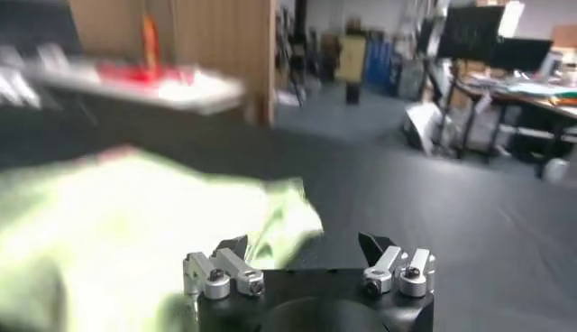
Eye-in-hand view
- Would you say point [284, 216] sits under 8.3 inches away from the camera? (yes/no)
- no
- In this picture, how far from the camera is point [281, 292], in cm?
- Approximately 15.2 centimeters.
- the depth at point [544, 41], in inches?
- I'd say 119.9 inches.
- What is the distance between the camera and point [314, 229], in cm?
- Depth: 31.5 centimeters.
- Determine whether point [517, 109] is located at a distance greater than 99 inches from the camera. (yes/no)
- yes
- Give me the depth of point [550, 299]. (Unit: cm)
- Approximately 25.4 centimeters.
